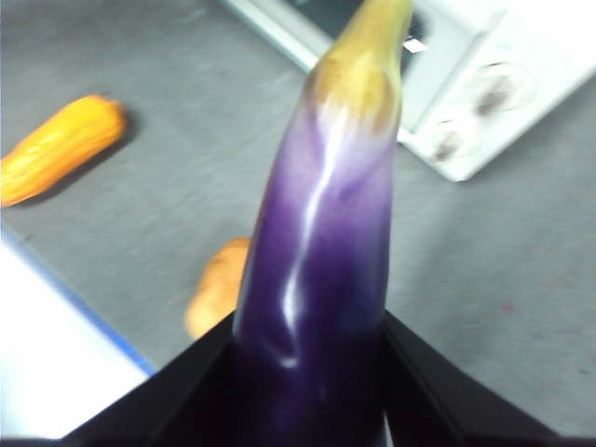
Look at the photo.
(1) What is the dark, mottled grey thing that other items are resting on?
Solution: A flat grey surface
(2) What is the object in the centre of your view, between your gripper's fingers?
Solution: An eggplant
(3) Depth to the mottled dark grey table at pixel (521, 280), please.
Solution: 16.3 inches
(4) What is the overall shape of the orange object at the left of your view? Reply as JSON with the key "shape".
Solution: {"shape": "elongated"}
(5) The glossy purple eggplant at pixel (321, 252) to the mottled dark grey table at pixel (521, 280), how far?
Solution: 15.6 inches
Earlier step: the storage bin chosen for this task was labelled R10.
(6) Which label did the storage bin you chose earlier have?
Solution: The storage bin was labelled R10.
